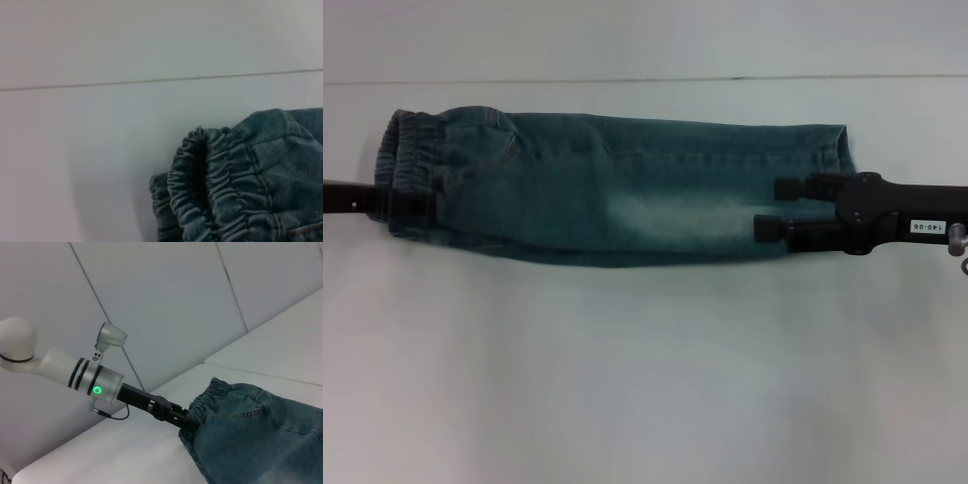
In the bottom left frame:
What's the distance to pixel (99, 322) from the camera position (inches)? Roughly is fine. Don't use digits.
thirty-two inches
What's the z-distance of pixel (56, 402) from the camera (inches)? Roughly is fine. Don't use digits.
thirty-one inches
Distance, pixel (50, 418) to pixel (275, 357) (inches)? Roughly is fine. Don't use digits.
twenty-three inches
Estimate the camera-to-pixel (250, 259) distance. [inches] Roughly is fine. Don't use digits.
thirty-seven inches
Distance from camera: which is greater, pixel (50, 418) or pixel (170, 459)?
pixel (50, 418)
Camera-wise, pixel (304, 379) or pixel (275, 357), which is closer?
pixel (304, 379)
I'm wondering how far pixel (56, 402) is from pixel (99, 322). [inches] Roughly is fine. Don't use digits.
nine inches
